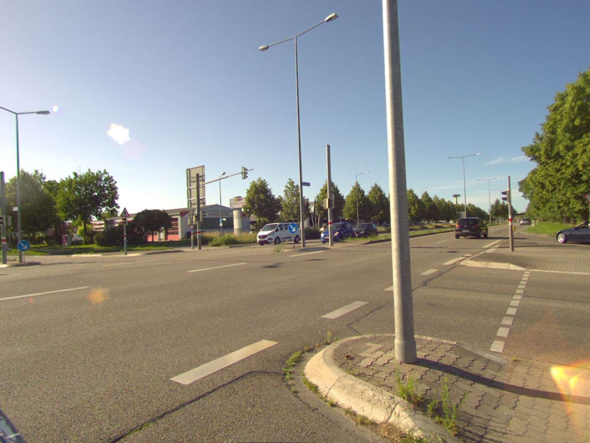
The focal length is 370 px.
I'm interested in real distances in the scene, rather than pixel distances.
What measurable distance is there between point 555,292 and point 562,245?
14.8m

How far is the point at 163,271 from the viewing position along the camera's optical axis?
12.9m

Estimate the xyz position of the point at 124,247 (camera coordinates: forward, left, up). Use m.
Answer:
(45.82, 21.73, -3.16)

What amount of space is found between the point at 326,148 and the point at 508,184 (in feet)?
33.2

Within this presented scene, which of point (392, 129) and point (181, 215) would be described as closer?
point (392, 129)

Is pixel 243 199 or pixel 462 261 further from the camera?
pixel 243 199

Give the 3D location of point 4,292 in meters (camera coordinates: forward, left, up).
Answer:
(8.91, 7.35, -1.75)

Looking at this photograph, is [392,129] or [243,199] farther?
[243,199]

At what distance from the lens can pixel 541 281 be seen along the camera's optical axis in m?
9.46

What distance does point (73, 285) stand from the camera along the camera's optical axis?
9.99 metres

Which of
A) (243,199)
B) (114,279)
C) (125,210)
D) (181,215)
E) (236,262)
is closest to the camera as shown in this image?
(114,279)

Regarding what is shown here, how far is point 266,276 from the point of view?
1117 cm

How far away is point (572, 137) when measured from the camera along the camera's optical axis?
29.8 metres

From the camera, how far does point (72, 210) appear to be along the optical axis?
155 feet

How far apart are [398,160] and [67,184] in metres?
56.1

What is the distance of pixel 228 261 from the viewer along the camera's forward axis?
52.0 feet

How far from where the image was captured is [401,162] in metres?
3.52

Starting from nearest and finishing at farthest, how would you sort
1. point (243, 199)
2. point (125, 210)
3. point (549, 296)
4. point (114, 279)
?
point (549, 296)
point (114, 279)
point (125, 210)
point (243, 199)

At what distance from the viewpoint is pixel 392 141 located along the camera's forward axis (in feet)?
11.8

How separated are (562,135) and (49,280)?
37.1 metres

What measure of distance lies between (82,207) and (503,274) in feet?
166

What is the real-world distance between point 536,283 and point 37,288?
12.8 m

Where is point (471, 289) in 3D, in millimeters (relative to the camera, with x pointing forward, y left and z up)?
(8400, -3904, -1458)
